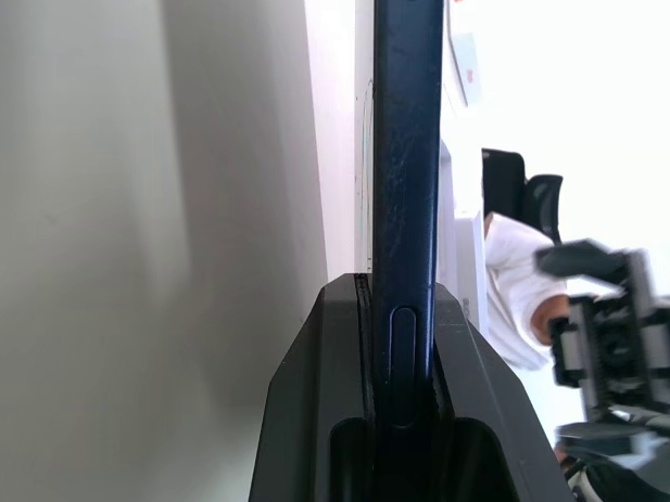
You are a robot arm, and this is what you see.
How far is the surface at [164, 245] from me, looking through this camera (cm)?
9.7 centimetres
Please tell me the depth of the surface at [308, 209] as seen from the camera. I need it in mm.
165 millimetres
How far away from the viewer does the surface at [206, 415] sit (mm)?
103 millimetres
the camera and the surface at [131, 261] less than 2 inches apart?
No
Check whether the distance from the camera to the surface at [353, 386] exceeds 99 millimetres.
No
